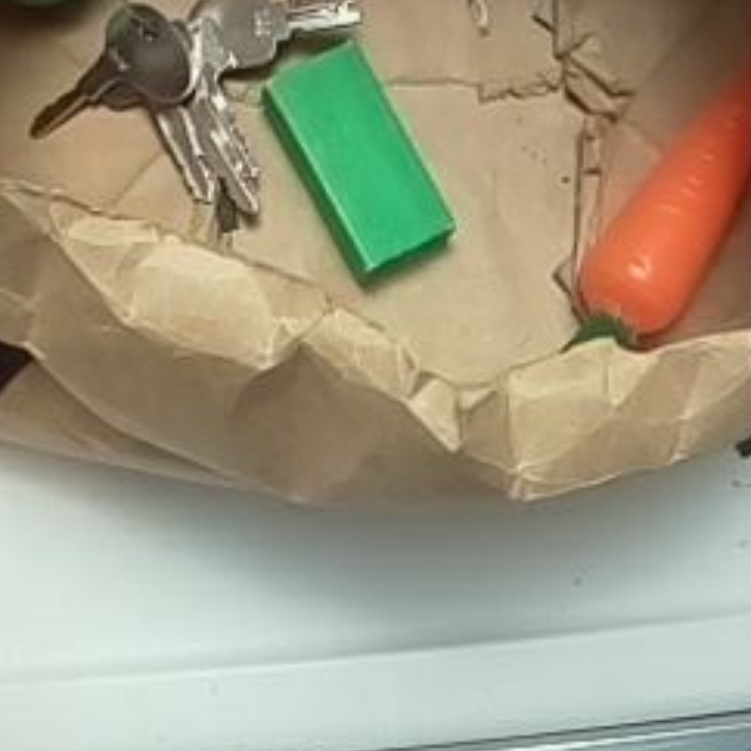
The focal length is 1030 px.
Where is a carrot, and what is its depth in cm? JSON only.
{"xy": [687, 197], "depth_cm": 27.3}
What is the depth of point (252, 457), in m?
0.193
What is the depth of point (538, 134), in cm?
29.7
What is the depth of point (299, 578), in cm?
29.0
